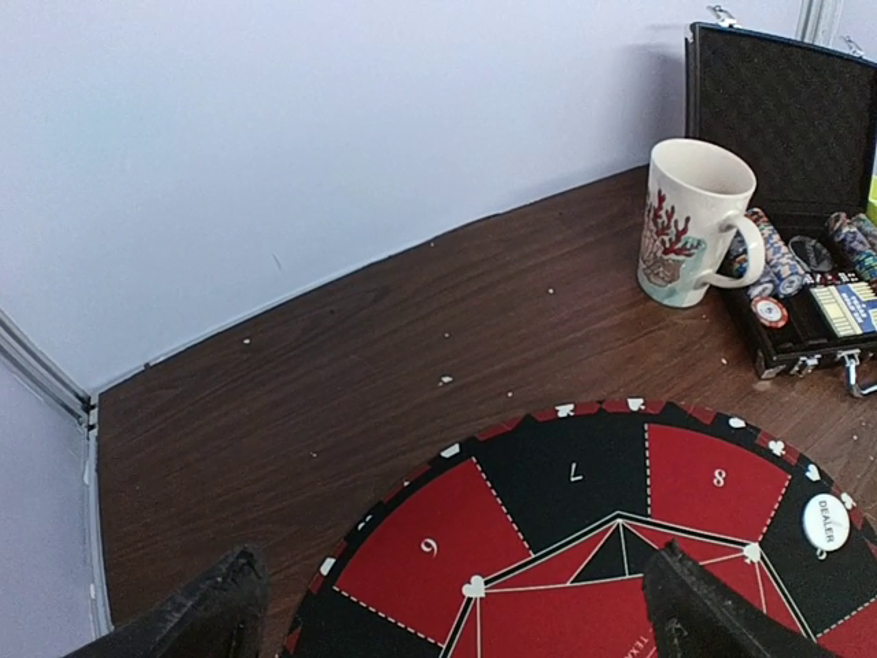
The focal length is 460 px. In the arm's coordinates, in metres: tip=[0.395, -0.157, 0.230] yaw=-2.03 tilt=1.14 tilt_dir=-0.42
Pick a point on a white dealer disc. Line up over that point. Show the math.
White dealer disc: pixel (826, 520)
Spot straight below the gripper: (493, 637)
Error right in the picture: about 0.269 m
Error up in the picture: about 0.044 m
Picture right, in the arm's axes = (cos(yaw), sin(yaw)) = (cos(-2.03), sin(-2.03)) = (-0.443, -0.896)
Picture up, in the arm's axes = (-sin(yaw), cos(yaw)) = (0.896, -0.443)
Move = error right * picture right + error up * picture up = 0.269 * (-0.443, -0.896) + 0.044 * (0.896, -0.443) = (-0.080, -0.261) m
New position = tip + move = (0.395, -0.157) + (-0.080, -0.261) = (0.315, -0.418) m
Length of the move = sqrt((-0.080)^2 + (-0.261)^2) = 0.273 m
Lined up already (within 0.02 m)? 0.273 >= 0.02, so no
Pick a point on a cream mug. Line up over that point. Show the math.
Cream mug: pixel (689, 209)
Spot straight below the gripper: (493, 637)
Error right in the picture: about 0.173 m
Error up in the picture: about 0.265 m
Picture right, in the arm's axes = (cos(yaw), sin(yaw)) = (cos(-2.03), sin(-2.03)) = (-0.443, -0.896)
Picture up, in the arm's axes = (-sin(yaw), cos(yaw)) = (0.896, -0.443)
Move = error right * picture right + error up * picture up = 0.173 * (-0.443, -0.896) + 0.265 * (0.896, -0.443) = (0.161, -0.272) m
New position = tip + move = (0.395, -0.157) + (0.161, -0.272) = (0.556, -0.429) m
Length of the move = sqrt(0.161^2 + (-0.272)^2) = 0.316 m
Lined up already (within 0.02 m)? 0.316 >= 0.02, so no
